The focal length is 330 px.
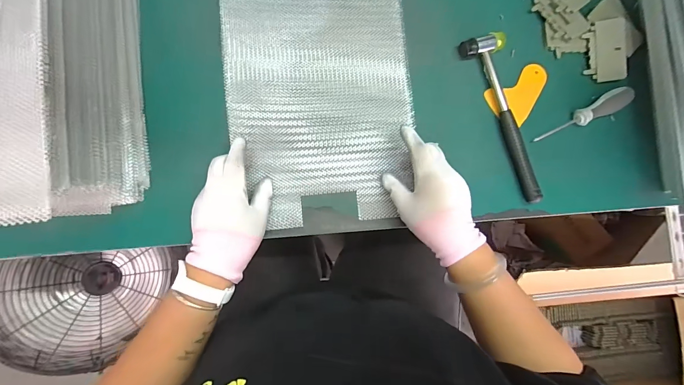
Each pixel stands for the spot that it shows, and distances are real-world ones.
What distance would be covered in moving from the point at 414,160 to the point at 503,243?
0.969m

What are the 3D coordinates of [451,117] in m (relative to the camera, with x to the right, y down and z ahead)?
(0.169, -0.114, 0.513)

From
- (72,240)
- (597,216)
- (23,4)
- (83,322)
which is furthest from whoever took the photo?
(597,216)

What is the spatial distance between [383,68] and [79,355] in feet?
3.029

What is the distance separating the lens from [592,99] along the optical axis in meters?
0.495

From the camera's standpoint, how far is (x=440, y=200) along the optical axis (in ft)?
1.286

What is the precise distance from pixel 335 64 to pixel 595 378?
1.572ft

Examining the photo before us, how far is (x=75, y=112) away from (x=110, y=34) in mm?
132

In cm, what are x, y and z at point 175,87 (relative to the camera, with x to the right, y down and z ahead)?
(-23.9, -15.1, 48.1)

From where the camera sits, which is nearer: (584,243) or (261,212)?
(261,212)

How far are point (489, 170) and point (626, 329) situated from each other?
32.41 inches

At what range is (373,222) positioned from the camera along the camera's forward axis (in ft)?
1.496

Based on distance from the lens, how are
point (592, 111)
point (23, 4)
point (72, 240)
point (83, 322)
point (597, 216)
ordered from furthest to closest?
point (597, 216) → point (83, 322) → point (592, 111) → point (72, 240) → point (23, 4)

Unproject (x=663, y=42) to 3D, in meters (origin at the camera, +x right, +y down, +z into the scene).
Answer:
(0.417, -0.194, 0.434)

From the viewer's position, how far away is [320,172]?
0.457m

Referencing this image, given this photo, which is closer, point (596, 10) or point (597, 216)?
point (596, 10)

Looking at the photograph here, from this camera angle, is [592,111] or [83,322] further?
[83,322]

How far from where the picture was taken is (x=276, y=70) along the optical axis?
45.0 cm

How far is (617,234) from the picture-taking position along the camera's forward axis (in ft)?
3.435

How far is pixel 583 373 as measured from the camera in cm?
36.0

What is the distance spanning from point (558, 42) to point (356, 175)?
13.97 inches

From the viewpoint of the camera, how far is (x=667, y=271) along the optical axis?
0.715 metres

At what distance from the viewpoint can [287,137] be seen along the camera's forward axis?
45.2 centimetres
